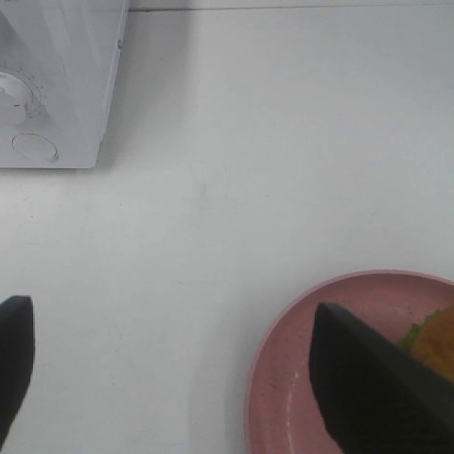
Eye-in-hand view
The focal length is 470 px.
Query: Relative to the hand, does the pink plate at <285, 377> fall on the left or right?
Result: right
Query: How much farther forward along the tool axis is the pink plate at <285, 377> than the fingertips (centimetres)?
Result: 15.8 centimetres
